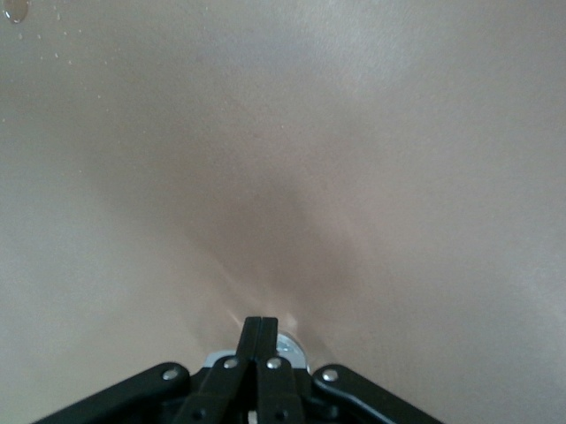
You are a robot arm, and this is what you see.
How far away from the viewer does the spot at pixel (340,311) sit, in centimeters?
Around 18.9 cm
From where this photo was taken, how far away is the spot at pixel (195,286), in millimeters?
Around 216 mm
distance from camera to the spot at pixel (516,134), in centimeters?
Around 15.4 cm
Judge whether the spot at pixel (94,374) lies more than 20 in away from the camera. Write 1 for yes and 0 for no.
0
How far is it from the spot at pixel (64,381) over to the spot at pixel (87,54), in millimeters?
Around 241 mm
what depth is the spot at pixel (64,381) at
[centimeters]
Around 26.2 cm
